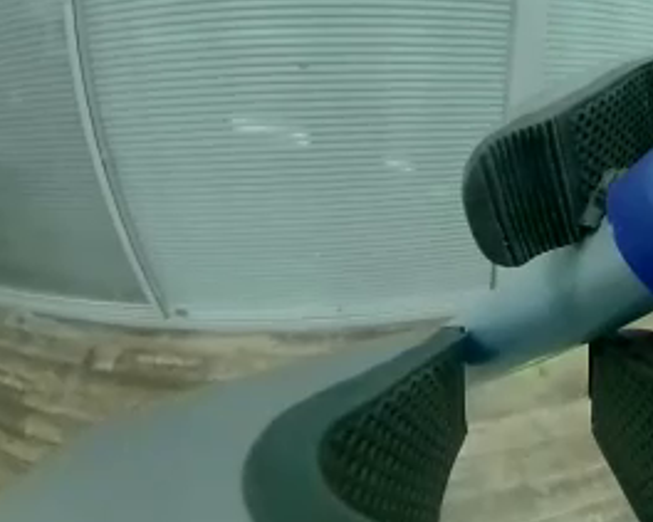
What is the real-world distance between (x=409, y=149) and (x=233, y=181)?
1.726 feet

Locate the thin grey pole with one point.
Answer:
[547,300]

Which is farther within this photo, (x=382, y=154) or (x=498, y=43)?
(x=382, y=154)

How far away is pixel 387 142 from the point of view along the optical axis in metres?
1.013

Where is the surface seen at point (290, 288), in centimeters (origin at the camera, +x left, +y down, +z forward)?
(12.1, 9.2, 140.4)

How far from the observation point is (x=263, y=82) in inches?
38.46

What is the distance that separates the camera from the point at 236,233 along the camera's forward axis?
129.6 centimetres

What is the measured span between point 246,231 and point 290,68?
21.10 inches

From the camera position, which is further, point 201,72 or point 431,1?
point 201,72

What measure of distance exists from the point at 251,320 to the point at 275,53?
0.932 meters

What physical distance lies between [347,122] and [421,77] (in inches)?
9.27

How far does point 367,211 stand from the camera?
1164 mm

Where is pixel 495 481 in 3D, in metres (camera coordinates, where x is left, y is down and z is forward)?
(-0.370, 0.601, 0.914)

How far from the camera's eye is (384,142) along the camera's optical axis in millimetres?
1014

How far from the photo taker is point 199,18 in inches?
35.77

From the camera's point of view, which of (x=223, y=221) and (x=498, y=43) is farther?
(x=223, y=221)

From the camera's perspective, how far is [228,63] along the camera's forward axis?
0.964 metres

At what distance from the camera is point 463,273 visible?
4.173 feet
